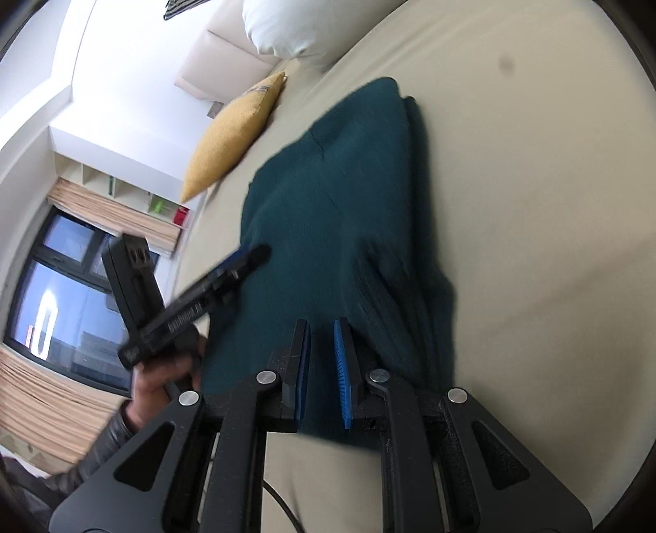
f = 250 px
<question>Which is nearer to us in this shot, the spot at pixel (141,273) or the spot at pixel (442,312)?</question>
<answer>The spot at pixel (442,312).</answer>
<question>Which is nearer to us in this shot, the spot at pixel (324,298) or the spot at pixel (138,346)?</question>
<answer>The spot at pixel (324,298).</answer>
<question>Which is nearer to us in this shot, the spot at pixel (431,116) or the spot at pixel (406,72)?</question>
<answer>The spot at pixel (431,116).</answer>
<question>I want to know how far the spot at pixel (135,219) is from the camera.</question>
<answer>About 204.9 centimeters.</answer>
<question>Not the pixel distance, the real one: how far is the spot at pixel (442,312) from the spot at pixel (324,298)?</question>
<answer>About 6.7 centimeters.</answer>
